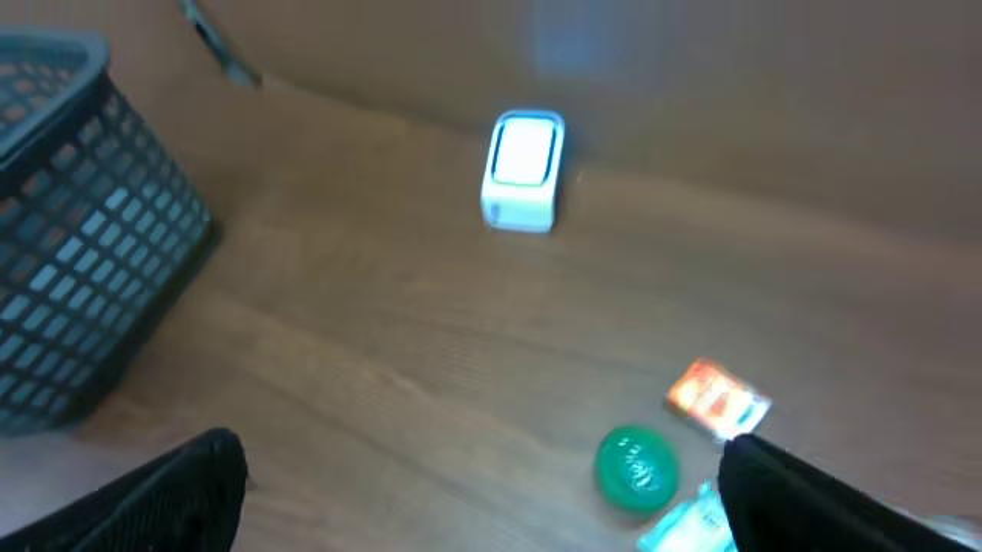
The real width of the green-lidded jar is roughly 63 millimeters.
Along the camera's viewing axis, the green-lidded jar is 393 millimeters out.
